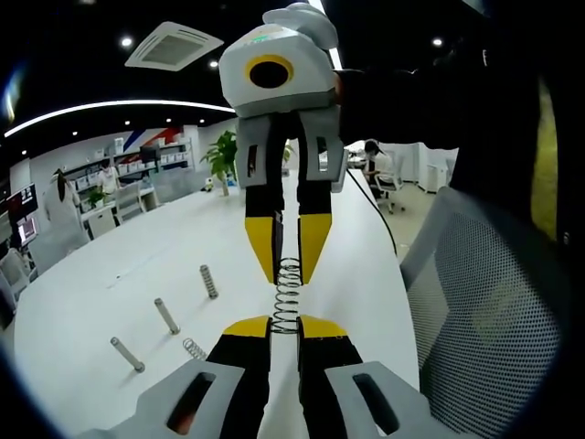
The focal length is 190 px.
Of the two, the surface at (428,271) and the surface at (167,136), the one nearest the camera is the surface at (428,271).
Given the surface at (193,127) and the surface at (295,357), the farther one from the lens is the surface at (193,127).
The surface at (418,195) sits 3896 mm from the camera.
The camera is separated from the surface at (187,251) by 441 mm.
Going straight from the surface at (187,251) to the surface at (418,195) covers 4925 mm.
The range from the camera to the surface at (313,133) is 125 mm.
